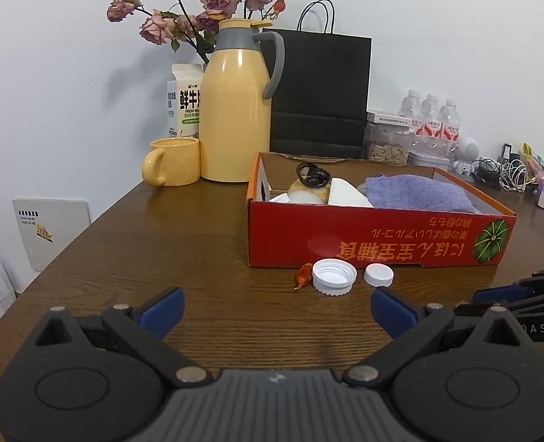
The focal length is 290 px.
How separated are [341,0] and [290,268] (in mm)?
715

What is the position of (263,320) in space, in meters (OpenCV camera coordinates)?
(-0.007, 0.079, 0.225)

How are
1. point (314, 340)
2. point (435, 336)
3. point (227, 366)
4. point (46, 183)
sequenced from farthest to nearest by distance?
point (46, 183)
point (314, 340)
point (227, 366)
point (435, 336)

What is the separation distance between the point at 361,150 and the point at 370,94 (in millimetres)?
190

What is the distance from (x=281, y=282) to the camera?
27.1 centimetres

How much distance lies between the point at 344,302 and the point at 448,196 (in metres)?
0.179

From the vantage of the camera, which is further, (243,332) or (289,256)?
(289,256)

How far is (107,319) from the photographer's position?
0.270ft

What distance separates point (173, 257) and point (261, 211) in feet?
0.375

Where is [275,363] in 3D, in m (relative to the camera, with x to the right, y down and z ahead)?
(0.002, 0.098, 0.185)

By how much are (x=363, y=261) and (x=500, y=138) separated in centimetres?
85.1

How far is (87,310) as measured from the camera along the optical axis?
210 millimetres

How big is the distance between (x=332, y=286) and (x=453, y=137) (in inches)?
27.18

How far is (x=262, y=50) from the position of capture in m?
0.578

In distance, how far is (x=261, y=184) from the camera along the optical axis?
0.381 metres

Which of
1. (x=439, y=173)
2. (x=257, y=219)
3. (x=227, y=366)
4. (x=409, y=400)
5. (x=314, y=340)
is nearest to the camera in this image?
(x=409, y=400)

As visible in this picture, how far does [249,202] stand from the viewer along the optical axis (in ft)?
0.850

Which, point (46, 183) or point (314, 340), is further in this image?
point (46, 183)

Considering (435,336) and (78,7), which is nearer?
(435,336)

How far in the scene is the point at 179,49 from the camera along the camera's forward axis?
2.156 ft

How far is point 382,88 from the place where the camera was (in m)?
0.693

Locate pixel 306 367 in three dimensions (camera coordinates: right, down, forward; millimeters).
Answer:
(23, 100, 182)

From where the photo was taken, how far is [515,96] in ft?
2.154
